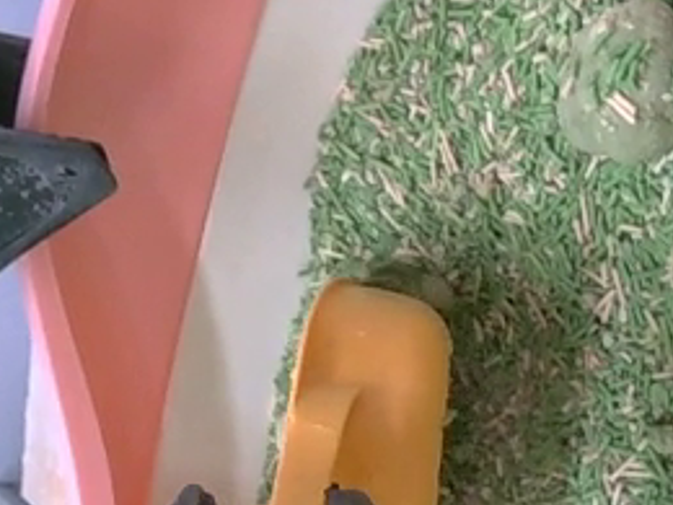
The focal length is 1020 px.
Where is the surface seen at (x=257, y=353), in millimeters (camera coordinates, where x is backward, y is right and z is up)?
(-320, -25, -32)

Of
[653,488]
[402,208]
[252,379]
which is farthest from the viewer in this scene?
[252,379]

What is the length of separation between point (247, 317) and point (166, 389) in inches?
1.31

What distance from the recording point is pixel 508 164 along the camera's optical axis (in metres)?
0.265

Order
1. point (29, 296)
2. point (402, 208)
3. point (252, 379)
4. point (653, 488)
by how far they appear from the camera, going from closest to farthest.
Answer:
point (653, 488) < point (29, 296) < point (402, 208) < point (252, 379)

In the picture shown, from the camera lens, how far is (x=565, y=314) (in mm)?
252

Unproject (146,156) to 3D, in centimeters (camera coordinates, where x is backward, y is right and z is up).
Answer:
(-26.9, -5.0, 2.5)

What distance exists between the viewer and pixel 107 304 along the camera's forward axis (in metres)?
0.275

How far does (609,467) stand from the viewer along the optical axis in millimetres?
238

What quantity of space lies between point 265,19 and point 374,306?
0.337 feet

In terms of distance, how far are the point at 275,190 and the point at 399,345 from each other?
10.7cm

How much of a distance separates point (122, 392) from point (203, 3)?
10.9cm

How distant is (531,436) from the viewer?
25.8 cm

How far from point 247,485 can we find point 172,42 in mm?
150

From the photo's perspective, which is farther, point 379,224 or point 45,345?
point 379,224

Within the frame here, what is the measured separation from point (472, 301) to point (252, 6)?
0.321ft

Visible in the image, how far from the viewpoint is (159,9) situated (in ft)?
0.825

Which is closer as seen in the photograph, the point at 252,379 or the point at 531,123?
the point at 531,123

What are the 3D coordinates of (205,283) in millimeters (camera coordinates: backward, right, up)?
(-303, -39, -10)

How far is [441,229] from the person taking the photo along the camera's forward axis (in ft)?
0.933

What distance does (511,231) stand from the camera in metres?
0.270

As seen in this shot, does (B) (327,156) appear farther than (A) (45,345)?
Yes

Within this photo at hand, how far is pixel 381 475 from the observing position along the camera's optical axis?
0.646ft
